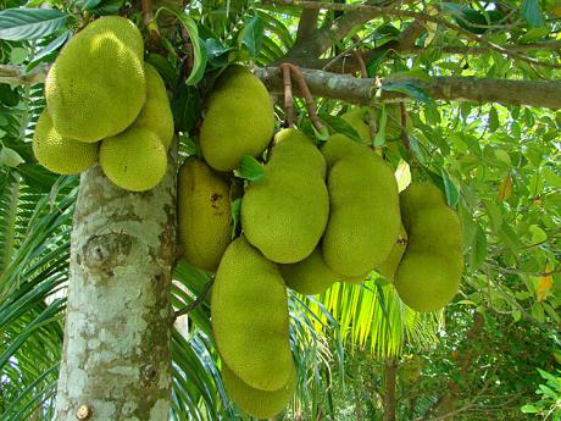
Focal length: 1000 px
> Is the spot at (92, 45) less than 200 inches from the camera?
Yes.
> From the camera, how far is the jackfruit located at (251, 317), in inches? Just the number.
104.2
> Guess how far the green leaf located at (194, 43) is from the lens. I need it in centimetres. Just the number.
263.1
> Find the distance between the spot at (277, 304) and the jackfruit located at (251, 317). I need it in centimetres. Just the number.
9.4
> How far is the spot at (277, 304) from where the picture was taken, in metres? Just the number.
2.704
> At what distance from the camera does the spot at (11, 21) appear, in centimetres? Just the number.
268.0
